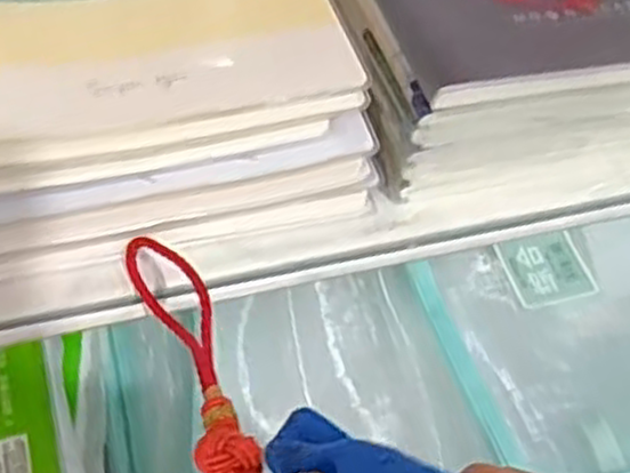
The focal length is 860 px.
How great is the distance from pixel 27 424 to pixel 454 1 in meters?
0.319

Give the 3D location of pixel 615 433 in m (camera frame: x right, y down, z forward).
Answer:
(0.180, 0.118, 0.540)

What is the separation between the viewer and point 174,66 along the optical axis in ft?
1.102

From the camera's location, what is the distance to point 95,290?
0.362 meters

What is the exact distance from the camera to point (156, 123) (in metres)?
0.331

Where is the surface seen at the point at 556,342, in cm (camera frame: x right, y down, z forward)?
(15.4, 6.7, 57.1)

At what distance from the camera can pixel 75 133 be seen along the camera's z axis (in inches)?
12.57

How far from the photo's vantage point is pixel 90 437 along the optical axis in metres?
0.507

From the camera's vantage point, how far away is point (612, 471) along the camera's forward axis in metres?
0.520

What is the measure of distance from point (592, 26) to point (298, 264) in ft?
0.557

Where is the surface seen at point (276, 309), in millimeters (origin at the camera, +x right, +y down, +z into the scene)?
(-26, 46, 561)

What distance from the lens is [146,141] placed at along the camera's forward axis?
13.06 inches

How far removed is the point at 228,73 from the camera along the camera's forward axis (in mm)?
340

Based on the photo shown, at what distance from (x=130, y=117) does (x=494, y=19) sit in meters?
0.171

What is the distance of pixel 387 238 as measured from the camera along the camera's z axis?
15.72 inches

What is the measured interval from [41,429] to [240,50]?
25.7cm
